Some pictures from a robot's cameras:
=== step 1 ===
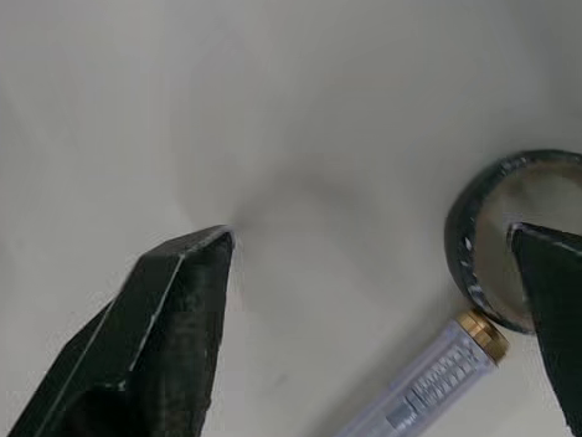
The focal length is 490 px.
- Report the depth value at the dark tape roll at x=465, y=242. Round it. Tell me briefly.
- It's about 0.10 m away.
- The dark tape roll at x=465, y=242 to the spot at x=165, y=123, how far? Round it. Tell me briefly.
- Looks like 0.07 m.
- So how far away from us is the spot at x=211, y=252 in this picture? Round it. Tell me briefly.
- That's 0.09 m.
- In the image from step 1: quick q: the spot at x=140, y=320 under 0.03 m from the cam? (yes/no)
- No.
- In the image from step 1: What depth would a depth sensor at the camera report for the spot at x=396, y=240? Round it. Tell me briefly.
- It's 0.10 m away.
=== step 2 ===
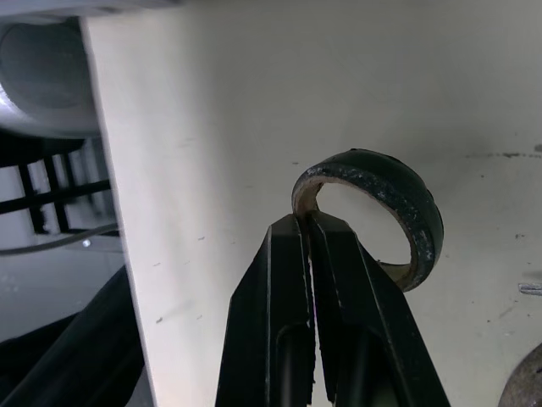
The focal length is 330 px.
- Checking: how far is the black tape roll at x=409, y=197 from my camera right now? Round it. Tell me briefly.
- About 0.07 m from the camera.
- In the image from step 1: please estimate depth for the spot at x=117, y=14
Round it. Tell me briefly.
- Around 0.09 m.
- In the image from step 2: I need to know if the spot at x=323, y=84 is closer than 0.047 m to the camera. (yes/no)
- No.
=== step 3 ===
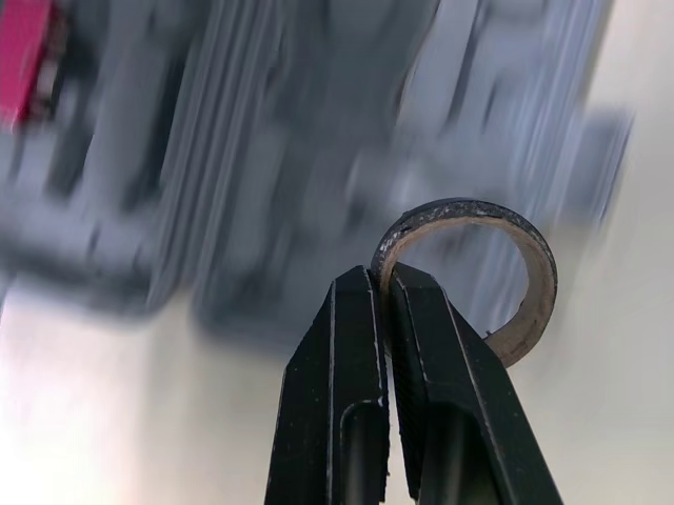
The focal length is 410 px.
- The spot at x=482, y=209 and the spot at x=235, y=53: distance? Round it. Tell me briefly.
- Straight line: 0.11 m.
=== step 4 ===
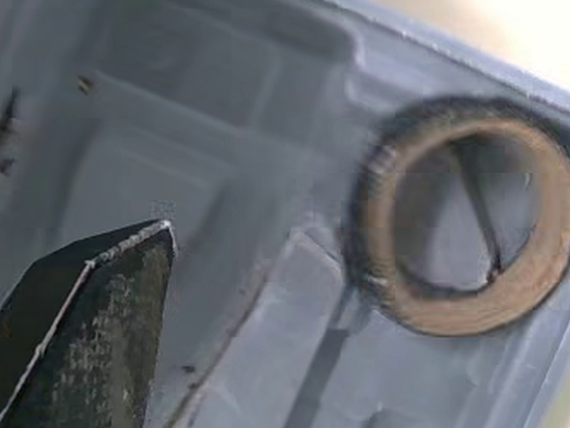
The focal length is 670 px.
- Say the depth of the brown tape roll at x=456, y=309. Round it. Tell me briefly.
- Its depth is about 0.12 m.
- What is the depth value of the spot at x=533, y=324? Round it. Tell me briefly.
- About 0.12 m from the camera.
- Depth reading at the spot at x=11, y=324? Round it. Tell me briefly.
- Maybe 0.07 m.
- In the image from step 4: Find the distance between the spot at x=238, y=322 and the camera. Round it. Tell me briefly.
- It's 0.13 m away.
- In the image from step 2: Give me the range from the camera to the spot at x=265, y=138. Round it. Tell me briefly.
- Approximately 0.11 m.
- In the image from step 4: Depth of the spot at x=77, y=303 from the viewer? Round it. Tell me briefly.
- Roughly 0.07 m.
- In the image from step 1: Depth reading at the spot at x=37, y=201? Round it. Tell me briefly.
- Around 0.10 m.
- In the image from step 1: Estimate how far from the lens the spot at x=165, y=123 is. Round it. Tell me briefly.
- 0.10 m or so.
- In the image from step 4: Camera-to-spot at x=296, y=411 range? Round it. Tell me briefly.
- The spot at x=296, y=411 sits about 0.13 m away.
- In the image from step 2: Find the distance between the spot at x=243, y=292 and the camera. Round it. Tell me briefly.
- Estimated at 0.07 m.
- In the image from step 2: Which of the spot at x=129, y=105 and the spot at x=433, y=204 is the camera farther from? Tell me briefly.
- The spot at x=129, y=105 sits farther back.
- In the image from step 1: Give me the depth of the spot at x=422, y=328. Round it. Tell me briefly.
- Around 0.11 m.
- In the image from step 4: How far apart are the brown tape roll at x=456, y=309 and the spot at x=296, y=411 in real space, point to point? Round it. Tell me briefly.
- Estimated: 0.04 m.
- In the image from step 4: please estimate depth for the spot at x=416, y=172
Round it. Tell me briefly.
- About 0.12 m.
